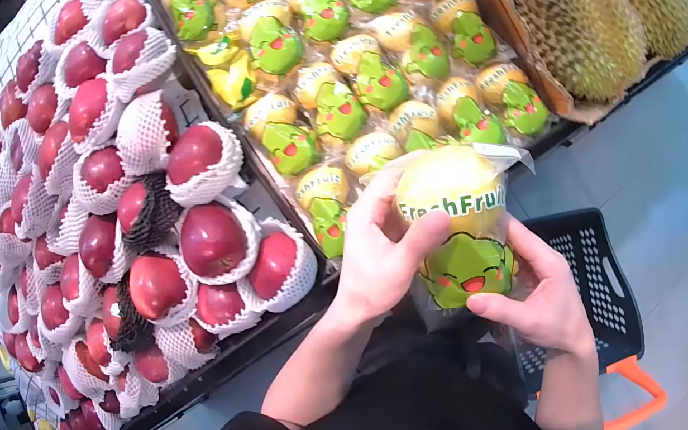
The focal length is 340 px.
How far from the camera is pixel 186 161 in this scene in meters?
0.374

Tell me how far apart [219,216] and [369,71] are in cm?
26.5

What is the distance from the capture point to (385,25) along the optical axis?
0.421 metres

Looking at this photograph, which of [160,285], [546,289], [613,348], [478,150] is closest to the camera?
[478,150]

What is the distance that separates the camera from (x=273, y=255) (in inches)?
17.17

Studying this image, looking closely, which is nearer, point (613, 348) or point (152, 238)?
point (152, 238)

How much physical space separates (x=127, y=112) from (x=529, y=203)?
4.338 feet

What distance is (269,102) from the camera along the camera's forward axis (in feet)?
1.424

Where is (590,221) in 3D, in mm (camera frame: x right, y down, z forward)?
(747, 8, 858)

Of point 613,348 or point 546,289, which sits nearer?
point 546,289

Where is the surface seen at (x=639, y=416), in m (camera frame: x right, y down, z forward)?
(0.597, 0.423, 0.419)

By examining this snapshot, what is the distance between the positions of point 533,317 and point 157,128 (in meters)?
0.433

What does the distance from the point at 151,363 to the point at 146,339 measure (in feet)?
0.135

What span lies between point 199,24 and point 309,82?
180 mm

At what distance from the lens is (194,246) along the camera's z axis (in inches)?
15.10

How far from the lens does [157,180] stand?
1.284 ft

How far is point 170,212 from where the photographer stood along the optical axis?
389 mm

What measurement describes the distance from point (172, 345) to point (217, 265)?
0.155 meters

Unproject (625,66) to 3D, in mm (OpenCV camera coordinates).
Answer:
(365, -219, 318)

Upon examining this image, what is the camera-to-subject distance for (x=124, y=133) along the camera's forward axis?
0.350m

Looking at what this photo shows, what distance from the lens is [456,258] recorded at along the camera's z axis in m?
0.217

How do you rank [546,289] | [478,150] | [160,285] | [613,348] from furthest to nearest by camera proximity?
[613,348] > [160,285] > [546,289] > [478,150]
